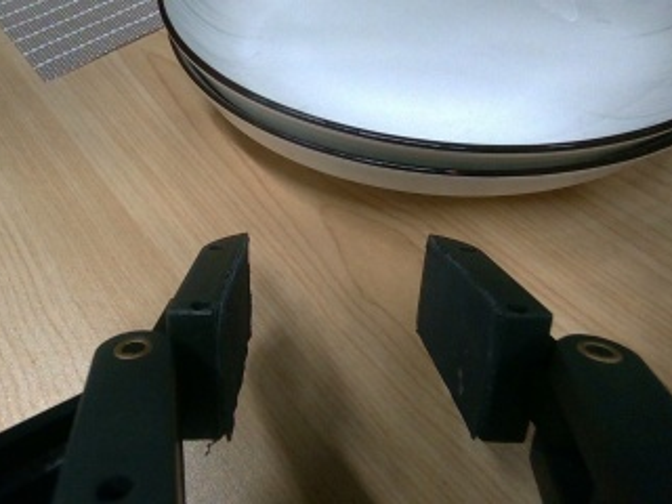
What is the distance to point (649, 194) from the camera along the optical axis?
14.4cm

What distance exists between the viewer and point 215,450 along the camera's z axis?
0.099 metres

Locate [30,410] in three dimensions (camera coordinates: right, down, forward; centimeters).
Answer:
(-7.1, 3.7, 9.9)

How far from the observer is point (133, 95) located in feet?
0.550

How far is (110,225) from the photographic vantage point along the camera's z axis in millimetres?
133

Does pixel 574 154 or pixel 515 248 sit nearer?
pixel 574 154

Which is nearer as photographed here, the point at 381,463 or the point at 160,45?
the point at 381,463

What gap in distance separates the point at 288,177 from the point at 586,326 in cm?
9.2

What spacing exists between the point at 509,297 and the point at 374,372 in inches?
1.79

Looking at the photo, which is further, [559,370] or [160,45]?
[160,45]

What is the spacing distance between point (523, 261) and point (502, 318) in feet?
0.213

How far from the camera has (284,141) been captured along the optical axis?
0.112 meters

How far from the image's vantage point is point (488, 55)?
0.543 ft

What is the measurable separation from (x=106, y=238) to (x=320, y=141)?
73mm

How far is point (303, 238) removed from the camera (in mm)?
132

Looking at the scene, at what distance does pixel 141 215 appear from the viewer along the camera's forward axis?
13.6 cm

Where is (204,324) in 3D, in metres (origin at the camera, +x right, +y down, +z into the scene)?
(-0.020, 0.011, 0.067)
